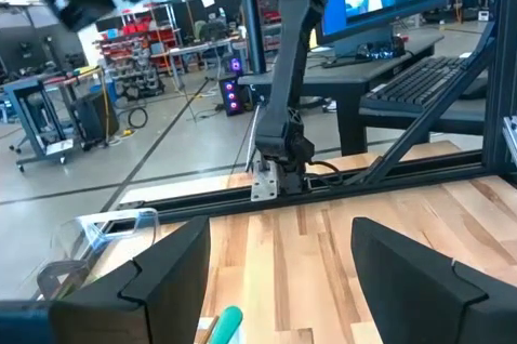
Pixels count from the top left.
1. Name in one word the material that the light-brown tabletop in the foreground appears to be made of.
Wood
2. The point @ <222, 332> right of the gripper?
No
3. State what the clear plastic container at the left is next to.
The clear plastic container is next to the black metal frame at the edge of the tabletop.
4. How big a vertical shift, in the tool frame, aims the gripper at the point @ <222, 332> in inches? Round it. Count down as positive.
+8
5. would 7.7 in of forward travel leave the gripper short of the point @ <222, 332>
No
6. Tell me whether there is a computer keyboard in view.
Yes, a black keyboard is in view.
